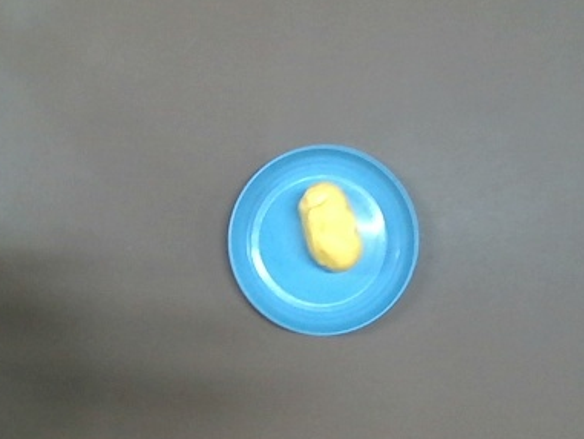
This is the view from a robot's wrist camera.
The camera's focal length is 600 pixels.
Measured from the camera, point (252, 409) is 24.9 in away.
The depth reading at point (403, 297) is 24.9 in.
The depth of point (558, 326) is 24.6 in.
